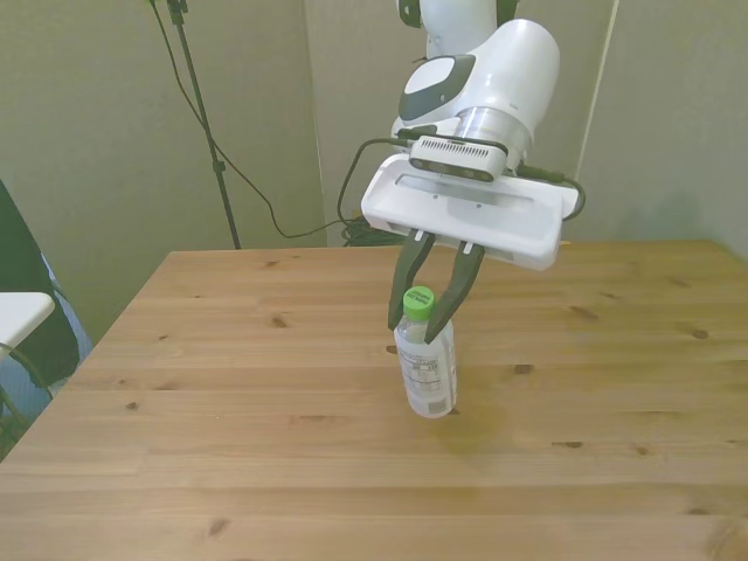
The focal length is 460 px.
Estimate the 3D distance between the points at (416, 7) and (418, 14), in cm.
1.8
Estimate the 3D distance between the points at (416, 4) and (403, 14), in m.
0.038
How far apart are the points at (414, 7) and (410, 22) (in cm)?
4.0
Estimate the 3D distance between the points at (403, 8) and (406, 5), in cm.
1.2
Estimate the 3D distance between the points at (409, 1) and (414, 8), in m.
0.014
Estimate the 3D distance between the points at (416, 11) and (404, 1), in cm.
2.5
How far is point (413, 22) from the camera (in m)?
0.821
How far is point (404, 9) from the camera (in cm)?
80.1
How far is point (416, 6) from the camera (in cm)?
78.0
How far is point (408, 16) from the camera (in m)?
0.809
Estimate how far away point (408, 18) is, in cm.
81.2
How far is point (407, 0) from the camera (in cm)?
78.0
